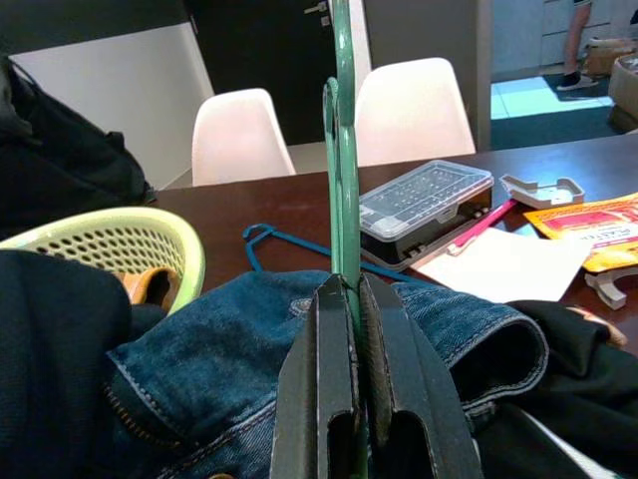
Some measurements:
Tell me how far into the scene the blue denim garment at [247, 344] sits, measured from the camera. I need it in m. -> About 0.147 m
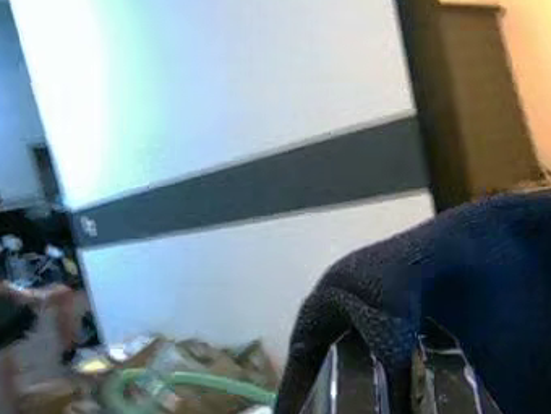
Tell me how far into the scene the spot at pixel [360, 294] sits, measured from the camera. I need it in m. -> About 0.091 m
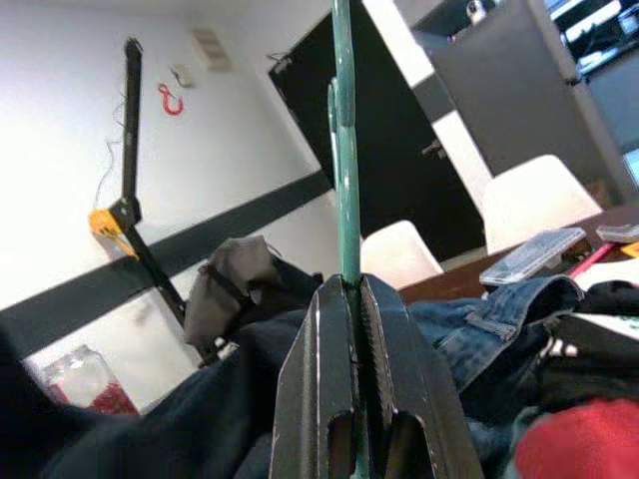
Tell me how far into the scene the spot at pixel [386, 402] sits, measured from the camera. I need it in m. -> About 0.068 m
